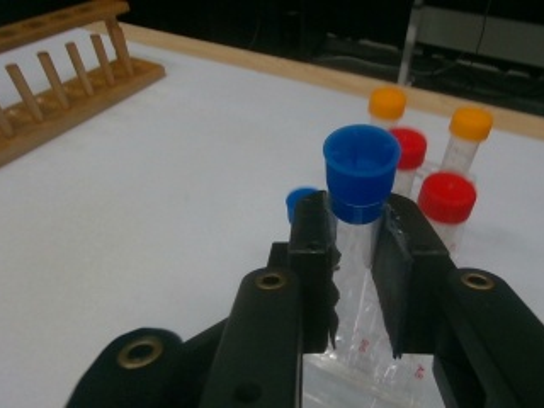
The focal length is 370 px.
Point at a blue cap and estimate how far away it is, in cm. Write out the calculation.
Location: (362, 152)
Opposite edges: (362, 124), (362, 223)
Size in the image = 223 - 124 = 99 px
True size ≈ 2.2 cm
Depth = focal length × true size / size in the image = 370 × 2.2 / 99 = 8.2 cm
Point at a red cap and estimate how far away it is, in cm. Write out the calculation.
Location: (447, 196)
Opposite edges: (423, 189), (471, 205)
Size in the image = √((471 - 423)² + (205 - 189)²) = 51 px
True size ≈ 1.8 cm
Depth = focal length × true size / size in the image = 370 × 1.8 / 51 = 13.1 cm
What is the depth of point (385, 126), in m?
0.215
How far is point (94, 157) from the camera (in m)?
0.354
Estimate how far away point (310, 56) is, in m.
1.903
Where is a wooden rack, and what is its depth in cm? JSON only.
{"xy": [19, 126], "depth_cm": 36.0}
